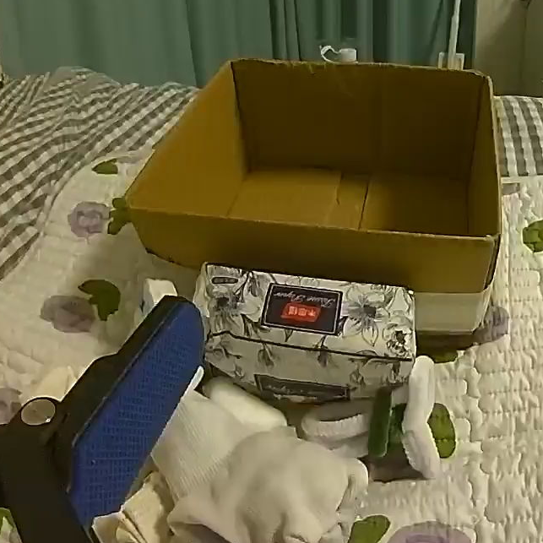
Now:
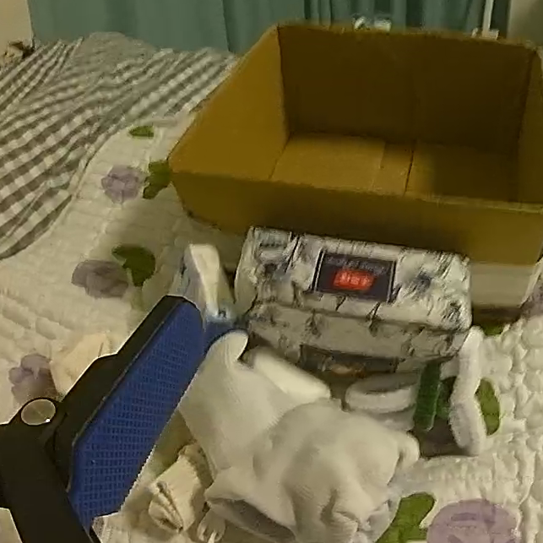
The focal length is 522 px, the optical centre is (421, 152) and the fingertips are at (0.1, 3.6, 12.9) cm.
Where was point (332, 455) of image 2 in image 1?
[282, 482]
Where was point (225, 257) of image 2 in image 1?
[183, 291]
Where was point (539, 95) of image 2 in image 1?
[488, 122]
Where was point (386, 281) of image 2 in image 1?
[332, 313]
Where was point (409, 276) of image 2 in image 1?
[355, 307]
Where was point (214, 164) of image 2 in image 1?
[171, 201]
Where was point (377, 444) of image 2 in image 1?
[327, 470]
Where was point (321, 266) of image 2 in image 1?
[270, 299]
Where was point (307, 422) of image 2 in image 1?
[259, 451]
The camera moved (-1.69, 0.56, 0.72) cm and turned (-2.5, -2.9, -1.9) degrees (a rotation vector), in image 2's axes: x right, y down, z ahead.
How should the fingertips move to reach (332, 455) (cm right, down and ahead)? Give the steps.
Match in image 1: (282, 482)
Lens distortion: too large to triangulate
Estimated depth: about 18.3 cm
Right of the camera: about -3.6 cm
Down from the camera: about 12.3 cm
From the fingertips = (right, down, depth) - fingertips = (-3.6, 12.3, 18.3) - (0.1, 3.6, 12.9) = (-3.7, 8.7, 5.4) cm
Between the fingers? no
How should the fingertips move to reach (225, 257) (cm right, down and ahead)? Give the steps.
Match in image 1: (183, 291)
Lens distortion: too large to triangulate
Estimated depth: about 29.8 cm
Right of the camera: about -11.9 cm
Down from the camera: about 6.4 cm
From the fingertips = (right, down, depth) - fingertips = (-11.9, 6.4, 29.8) - (0.1, 3.6, 12.9) = (-12.0, 2.8, 16.9) cm
Between the fingers? no
